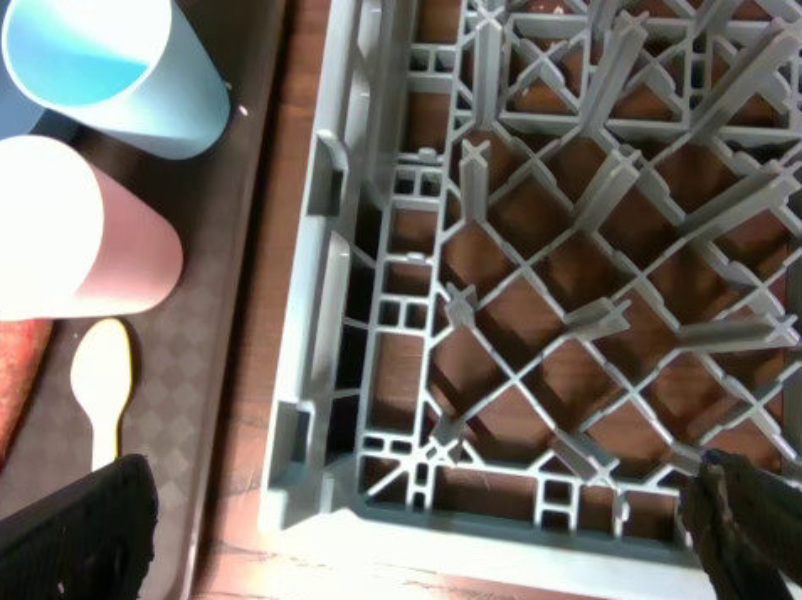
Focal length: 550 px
Along the tool's pointing axis, how far past the tip is the light blue cup at (106, 59)? Report lengths in m.

Roughly 0.222 m.

Left or right: where is the light blue cup at (106, 59) relative to the jaws?

Left.

Specify the displacement of the fingertips to the grey lattice plastic rack at (712, 61), resolved along the gripper's left-right, up-down and forward-back axes. Report lengths in m.

Right 0.149 m; up 0.067 m; forward 0.227 m.

What is the lateral distance, with direction, from the gripper tips to the pink-white cup at (54, 249)? Report lengths in m.

Left 0.147 m.

